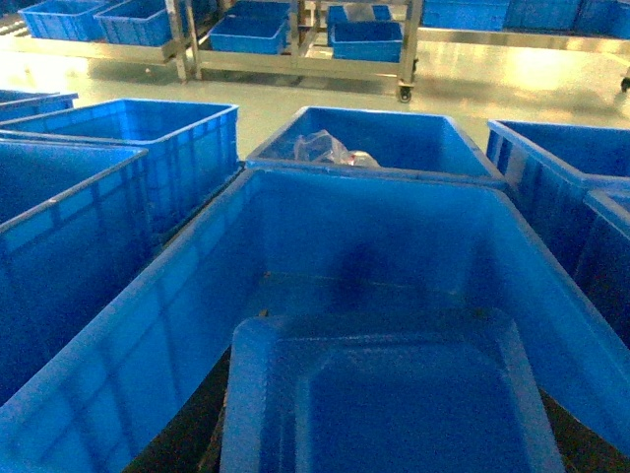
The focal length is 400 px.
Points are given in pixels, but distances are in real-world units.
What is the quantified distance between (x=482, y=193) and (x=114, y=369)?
1.414 feet

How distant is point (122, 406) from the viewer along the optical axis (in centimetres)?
25.4

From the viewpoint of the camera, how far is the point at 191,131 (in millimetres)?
737

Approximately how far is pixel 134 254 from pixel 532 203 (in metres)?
0.624

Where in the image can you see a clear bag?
[331,150]

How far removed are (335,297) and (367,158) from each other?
1.379 ft

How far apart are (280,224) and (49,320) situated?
0.285m

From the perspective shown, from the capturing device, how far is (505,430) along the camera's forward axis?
61 mm

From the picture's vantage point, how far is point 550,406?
6.5 centimetres

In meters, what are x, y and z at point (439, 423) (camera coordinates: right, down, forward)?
(0.018, 0.028, 0.062)

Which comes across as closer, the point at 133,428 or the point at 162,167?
the point at 133,428

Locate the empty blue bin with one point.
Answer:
[375,246]

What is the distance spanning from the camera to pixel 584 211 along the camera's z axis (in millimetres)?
493

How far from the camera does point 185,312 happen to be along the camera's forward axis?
1.095ft

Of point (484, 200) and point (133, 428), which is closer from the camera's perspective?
point (133, 428)

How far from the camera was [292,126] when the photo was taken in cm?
78.5

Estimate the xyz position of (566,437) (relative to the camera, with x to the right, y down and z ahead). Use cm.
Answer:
(3.9, 3.0, 6.3)

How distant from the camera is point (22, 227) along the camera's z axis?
1.191ft

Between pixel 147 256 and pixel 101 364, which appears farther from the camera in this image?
pixel 147 256
